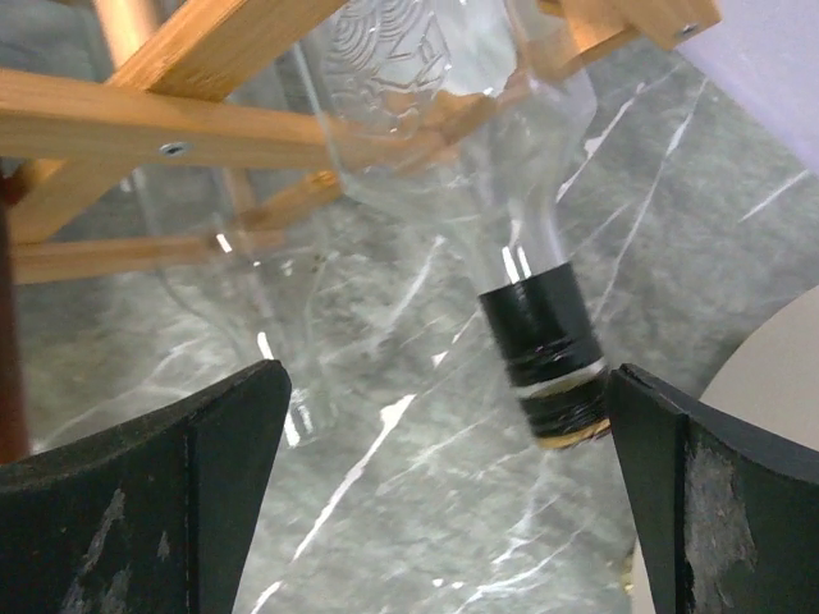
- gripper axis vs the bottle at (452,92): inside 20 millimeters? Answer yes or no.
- no
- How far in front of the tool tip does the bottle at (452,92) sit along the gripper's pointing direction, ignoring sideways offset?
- 60 millimeters
